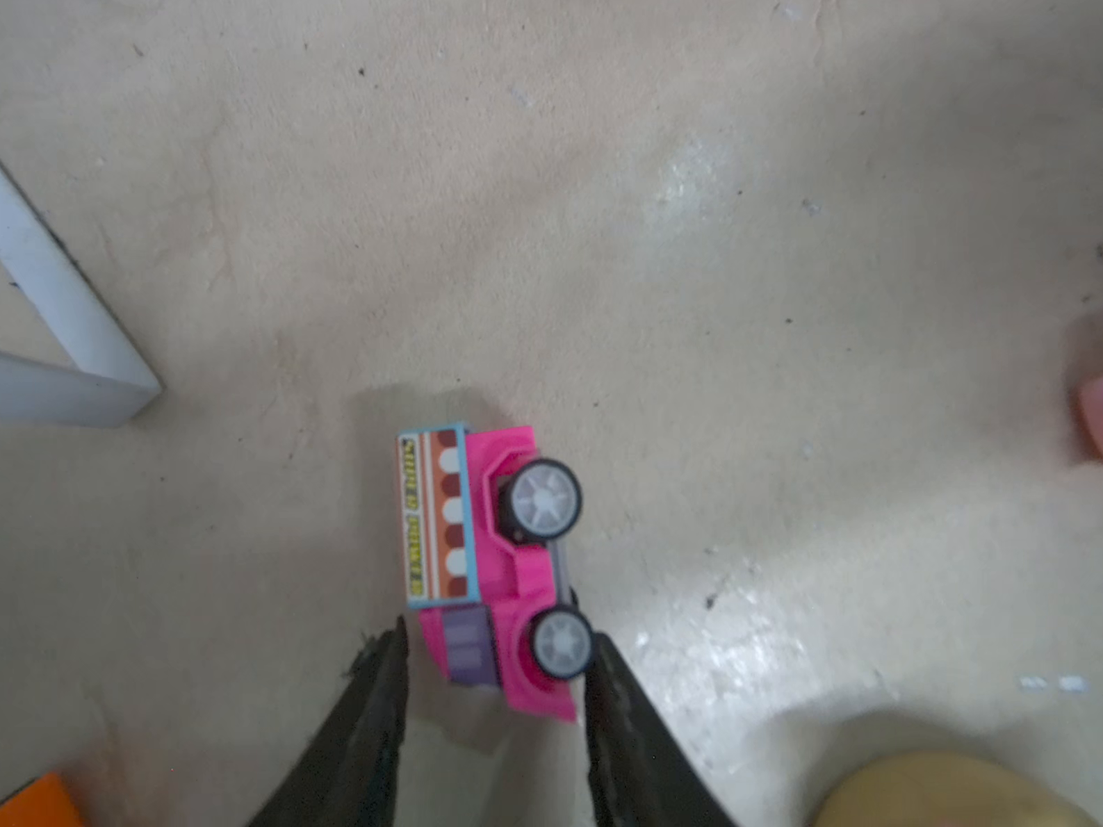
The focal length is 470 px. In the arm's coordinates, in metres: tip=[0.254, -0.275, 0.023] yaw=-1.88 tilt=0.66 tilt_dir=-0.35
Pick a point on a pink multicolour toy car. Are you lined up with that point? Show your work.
Pink multicolour toy car: at (484, 557)
Going straight down, the gripper lands at: (493, 665)
Offset right in the picture ≈ -0.003 m
Offset up in the picture ≈ 0.021 m
Picture right, in the arm's axes = (cos(yaw), sin(yaw)) = (cos(-1.88), sin(-1.88)) = (-0.304, -0.953)
Picture up, in the arm's axes = (-sin(yaw), cos(yaw)) = (0.953, -0.304)
Move = offset right · picture right + offset up · picture up = -0.003 · (-0.304, -0.953) + 0.021 · (0.953, -0.304) = (0.021, -0.004) m
New position = tip + move = (0.254, -0.275) + (0.021, -0.004) = (0.275, -0.279) m
Distance to move = √(0.021² + (-0.004)²) = 0.021 m
Lined up (within 0.02 m)? 0.021 ≥ 0.02, so no
